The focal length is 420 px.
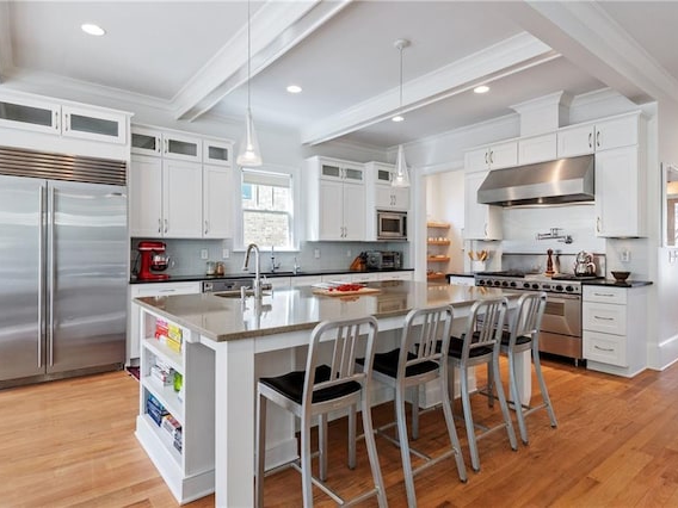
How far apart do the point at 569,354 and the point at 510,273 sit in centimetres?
111

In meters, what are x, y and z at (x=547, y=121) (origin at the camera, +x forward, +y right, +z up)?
(4.53, 2.22, 1.42)

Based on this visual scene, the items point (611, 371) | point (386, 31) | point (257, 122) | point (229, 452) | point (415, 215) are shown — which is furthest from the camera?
point (415, 215)

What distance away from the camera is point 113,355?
399cm

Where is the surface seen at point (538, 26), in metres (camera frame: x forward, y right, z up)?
(2.61, 1.23, 1.40)

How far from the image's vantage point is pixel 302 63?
369cm

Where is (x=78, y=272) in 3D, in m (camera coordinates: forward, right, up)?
(3.80, -2.33, -0.16)

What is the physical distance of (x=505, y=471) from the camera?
2.25 m

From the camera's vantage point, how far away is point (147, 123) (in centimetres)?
466

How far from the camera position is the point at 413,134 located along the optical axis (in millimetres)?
5942

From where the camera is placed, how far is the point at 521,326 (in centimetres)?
273

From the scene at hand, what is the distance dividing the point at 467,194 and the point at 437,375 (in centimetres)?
357

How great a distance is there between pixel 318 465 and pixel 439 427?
0.91 metres

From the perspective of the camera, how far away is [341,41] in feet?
10.8

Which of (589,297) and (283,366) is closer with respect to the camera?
(283,366)

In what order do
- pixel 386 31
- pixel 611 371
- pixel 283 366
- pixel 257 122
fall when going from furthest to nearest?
pixel 257 122 → pixel 611 371 → pixel 386 31 → pixel 283 366

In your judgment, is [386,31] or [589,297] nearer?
[386,31]

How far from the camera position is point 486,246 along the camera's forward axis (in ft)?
18.2

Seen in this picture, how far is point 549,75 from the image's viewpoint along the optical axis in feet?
12.8

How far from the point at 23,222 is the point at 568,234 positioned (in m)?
5.42

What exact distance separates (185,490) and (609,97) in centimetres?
497

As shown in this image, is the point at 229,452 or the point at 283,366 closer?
the point at 229,452

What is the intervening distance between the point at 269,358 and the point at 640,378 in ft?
11.7
